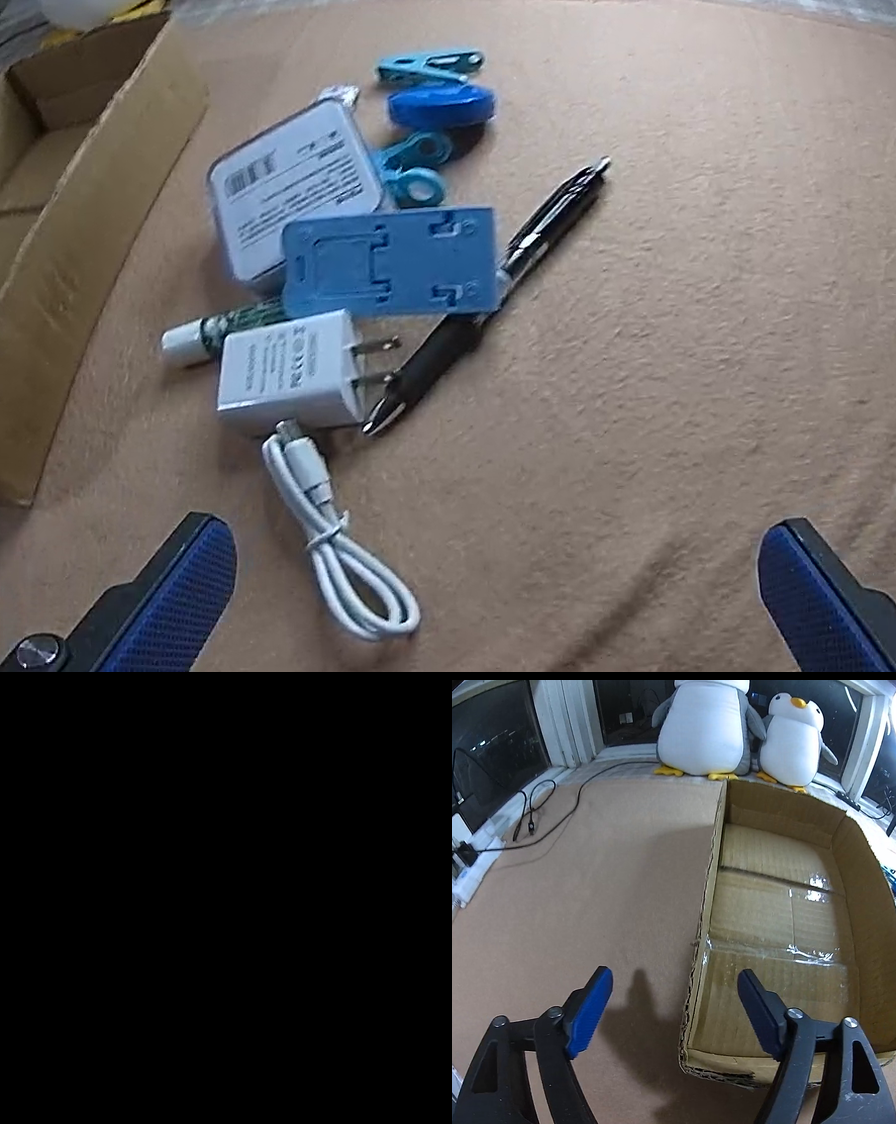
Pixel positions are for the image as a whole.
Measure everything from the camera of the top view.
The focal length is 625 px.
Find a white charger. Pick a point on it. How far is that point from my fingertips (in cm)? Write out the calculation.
Where the fingertips would meet: pixel (500, 512), depth ≈ 12.9 cm
White charger: pixel (281, 381), depth ≈ 19.5 cm
Ahead = object depth − fingertip depth = 19.5 − 12.9 = 6.6 cm
Right of the fingertips ≈ -7.1 cm
Down from the fingertips ≈ -2.3 cm
Total distance = √(ahead² + right² + down²) = √(6.6² + (-7.1)² + (-2.3)²) = 10.0 cm
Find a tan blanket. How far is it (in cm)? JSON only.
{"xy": [795, 296], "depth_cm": 22.0}
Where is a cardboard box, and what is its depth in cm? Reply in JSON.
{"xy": [18, 285], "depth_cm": 18.6}
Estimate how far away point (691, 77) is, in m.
0.29
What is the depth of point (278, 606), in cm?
17.9
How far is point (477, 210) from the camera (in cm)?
21.1
